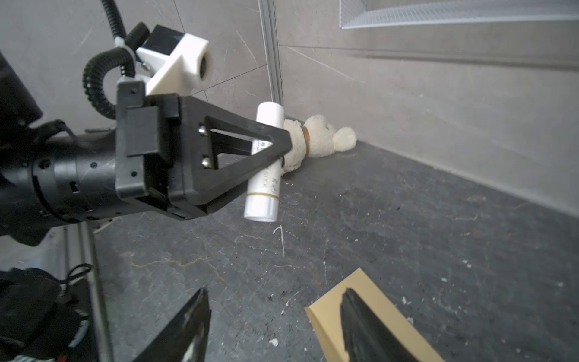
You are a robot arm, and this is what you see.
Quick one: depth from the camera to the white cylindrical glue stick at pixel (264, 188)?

0.146 m

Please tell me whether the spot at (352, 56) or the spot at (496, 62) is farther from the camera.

The spot at (352, 56)

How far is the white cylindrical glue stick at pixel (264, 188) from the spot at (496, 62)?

0.510 m

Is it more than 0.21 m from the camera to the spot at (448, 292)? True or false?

True

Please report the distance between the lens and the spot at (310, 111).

0.754 m

